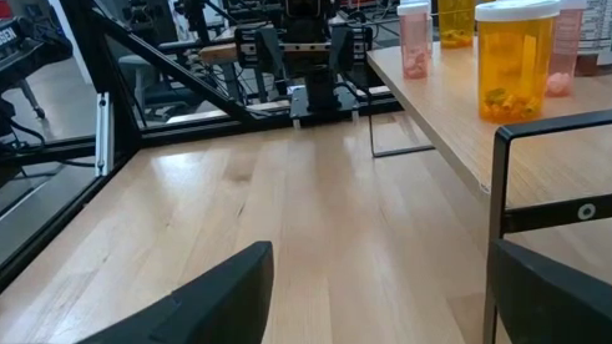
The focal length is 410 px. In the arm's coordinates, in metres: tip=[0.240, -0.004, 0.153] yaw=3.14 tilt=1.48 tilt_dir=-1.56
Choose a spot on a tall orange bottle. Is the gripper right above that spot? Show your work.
Tall orange bottle: pixel (516, 56)
Where the gripper would land: below the image
Gap right in the image ≈ 0.086 m
Gap up in the image ≈ 0.143 m
Image right, in the arm's axes = (cos(yaw), sin(yaw)) = (cos(3.14), sin(3.14)) = (-1.000, 0.002)
Image up, in the arm's axes = (-sin(yaw), cos(yaw)) = (-0.002, -1.000)
Move = gap right × image right + gap up × image up = 0.086 × (-1.000, 0.002) + 0.143 × (-0.002, -1.000) = (-0.086, -0.143) m
New position = tip + move = (0.240, -0.004) + (-0.086, -0.143) = (0.154, -0.147) m
Distance to move = √((-0.086)² + (-0.143)²) = 0.167 m
Lined up (within 0.02 m)? 0.167 ≥ 0.02, so no
